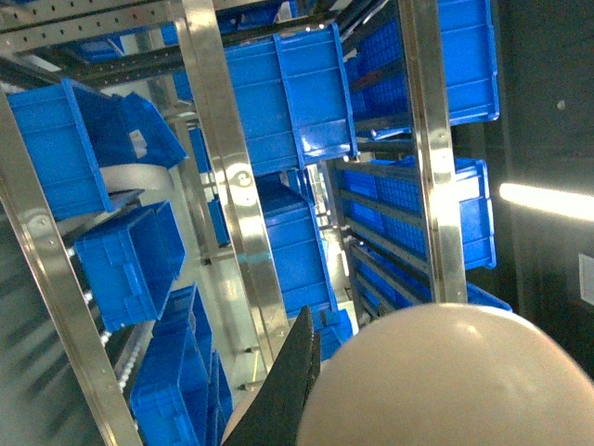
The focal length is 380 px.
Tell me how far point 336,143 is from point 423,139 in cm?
24.2

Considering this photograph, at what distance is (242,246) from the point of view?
40.75 inches

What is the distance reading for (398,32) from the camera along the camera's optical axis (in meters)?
1.097

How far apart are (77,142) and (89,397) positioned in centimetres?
75.0

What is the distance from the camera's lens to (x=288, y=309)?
1144mm

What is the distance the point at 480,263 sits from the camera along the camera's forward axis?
3.909 ft

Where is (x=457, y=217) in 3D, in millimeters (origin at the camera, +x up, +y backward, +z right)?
(40, -1068, 431)

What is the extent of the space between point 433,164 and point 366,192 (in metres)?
0.714

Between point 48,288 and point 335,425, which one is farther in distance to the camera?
point 48,288

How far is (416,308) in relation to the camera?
81 mm

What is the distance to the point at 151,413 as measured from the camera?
4.110 ft

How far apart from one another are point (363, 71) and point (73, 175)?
1044mm

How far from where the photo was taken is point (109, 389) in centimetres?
112.9

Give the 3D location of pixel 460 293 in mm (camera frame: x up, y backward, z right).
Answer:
(-186, -1129, 467)

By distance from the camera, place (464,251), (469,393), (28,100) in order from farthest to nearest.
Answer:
(464,251), (28,100), (469,393)

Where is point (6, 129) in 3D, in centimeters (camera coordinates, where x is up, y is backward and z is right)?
(26.3, -94.9, -76.7)

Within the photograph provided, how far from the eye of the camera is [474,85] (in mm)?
1018

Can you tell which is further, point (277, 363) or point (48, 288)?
point (48, 288)

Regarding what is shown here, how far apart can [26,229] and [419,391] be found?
1222 millimetres

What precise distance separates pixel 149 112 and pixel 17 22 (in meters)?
0.536

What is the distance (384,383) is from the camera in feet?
0.215

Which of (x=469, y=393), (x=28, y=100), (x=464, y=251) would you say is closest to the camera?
(x=469, y=393)

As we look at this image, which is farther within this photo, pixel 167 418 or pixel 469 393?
pixel 167 418
